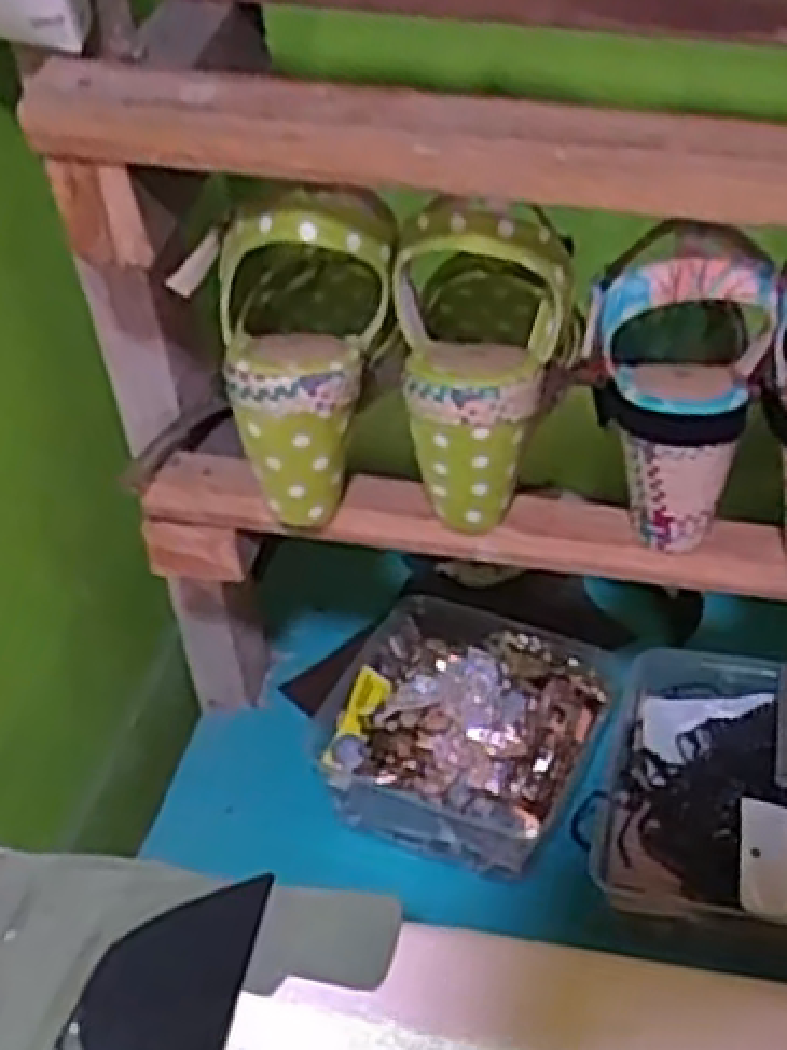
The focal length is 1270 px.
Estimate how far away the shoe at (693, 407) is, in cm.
57.3
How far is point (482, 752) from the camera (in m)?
0.77
